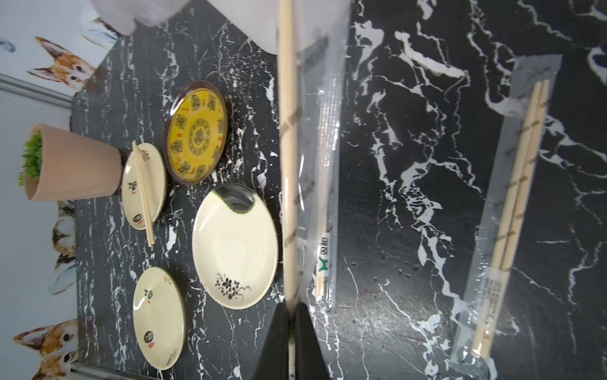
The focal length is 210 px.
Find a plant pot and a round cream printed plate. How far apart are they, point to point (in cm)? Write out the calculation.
Plant pot: at (81, 170), depth ≈ 40.0 cm
Round cream printed plate: at (235, 239), depth ≈ 28.8 cm
Offset across the image ≈ 33.7 cm
Depth offset = 40.0 - 28.8 = 11.2 cm
Straight-line distance = √(offset across the image² + depth offset²) = √(33.7² + 11.2²) = 35.5 cm
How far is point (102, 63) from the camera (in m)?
0.550
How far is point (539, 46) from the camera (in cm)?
15.3
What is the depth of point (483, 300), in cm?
16.1
